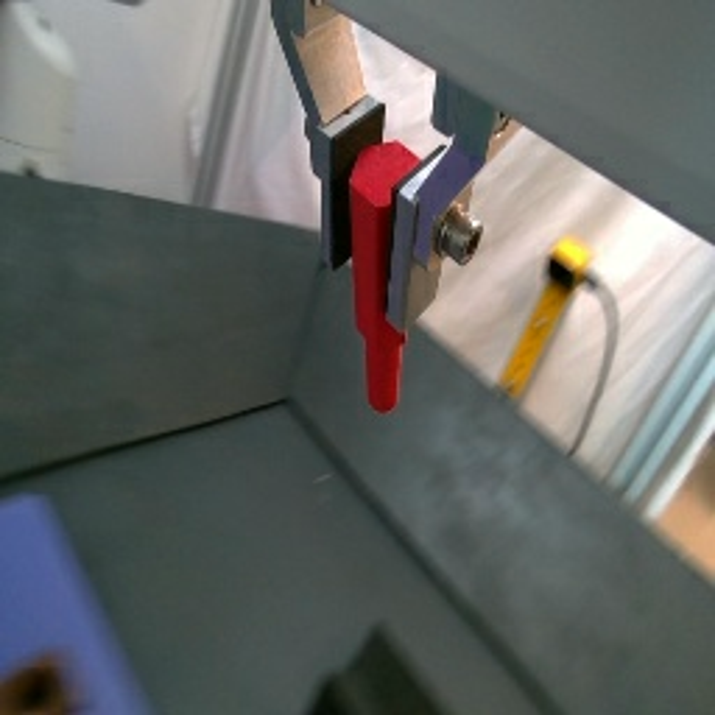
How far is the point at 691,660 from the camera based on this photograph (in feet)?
1.473

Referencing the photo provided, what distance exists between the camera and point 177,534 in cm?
41.5

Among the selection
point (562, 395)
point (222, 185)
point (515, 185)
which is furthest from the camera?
point (222, 185)

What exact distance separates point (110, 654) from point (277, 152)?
908mm

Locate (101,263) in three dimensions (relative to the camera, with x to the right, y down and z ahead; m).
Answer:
(-0.258, -0.076, 0.453)

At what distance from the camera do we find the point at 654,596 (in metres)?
0.475

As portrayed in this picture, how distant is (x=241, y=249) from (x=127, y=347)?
193 mm

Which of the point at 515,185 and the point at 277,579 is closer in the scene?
the point at 277,579

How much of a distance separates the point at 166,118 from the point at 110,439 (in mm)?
708

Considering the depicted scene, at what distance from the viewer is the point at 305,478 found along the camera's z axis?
0.556 m

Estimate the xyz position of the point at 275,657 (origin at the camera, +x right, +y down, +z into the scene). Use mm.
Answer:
(-63, 192, 373)

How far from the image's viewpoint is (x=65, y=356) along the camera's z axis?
0.418 m

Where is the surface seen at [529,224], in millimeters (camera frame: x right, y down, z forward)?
(281, -159, 680)

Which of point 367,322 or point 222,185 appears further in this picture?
point 222,185

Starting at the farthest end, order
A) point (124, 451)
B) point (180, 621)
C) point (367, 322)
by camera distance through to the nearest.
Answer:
1. point (124, 451)
2. point (180, 621)
3. point (367, 322)

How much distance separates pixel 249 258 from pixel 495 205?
15.68 inches

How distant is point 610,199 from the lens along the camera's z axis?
2.076 feet

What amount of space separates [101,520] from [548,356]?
59.2 cm

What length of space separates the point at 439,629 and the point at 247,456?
26.8 centimetres

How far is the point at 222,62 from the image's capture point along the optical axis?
3.190 ft

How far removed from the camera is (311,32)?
0.112 metres

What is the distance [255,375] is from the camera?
0.608 meters

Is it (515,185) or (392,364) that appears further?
(515,185)
